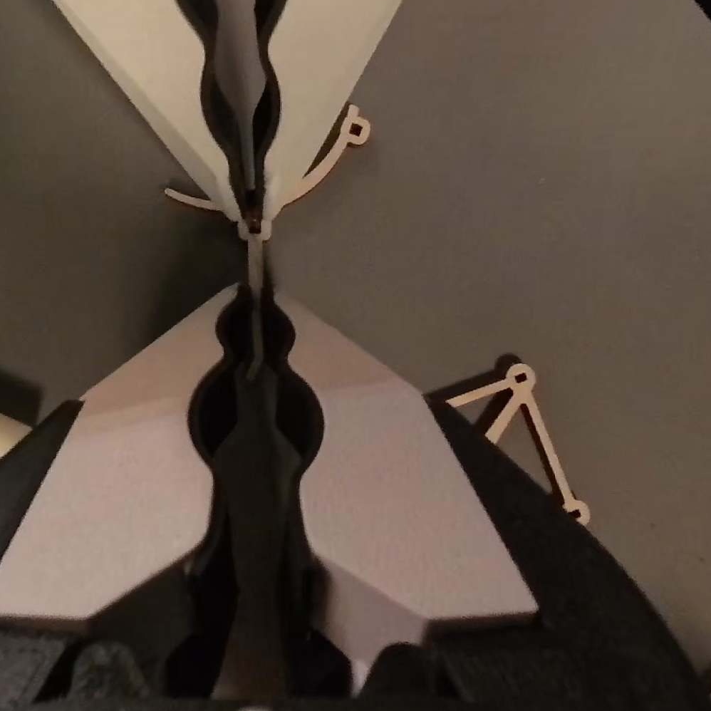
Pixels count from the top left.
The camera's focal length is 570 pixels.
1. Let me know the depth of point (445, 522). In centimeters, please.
Roughly 7.9 centimeters.
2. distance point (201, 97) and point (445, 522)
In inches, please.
Approximately 3.4 inches.
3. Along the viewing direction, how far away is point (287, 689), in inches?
Close to 5.7 inches.
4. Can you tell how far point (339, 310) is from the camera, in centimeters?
The depth is 15.7 centimeters.
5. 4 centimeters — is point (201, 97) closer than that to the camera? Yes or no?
no
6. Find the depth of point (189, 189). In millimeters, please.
It's roughly 151 millimeters from the lens.
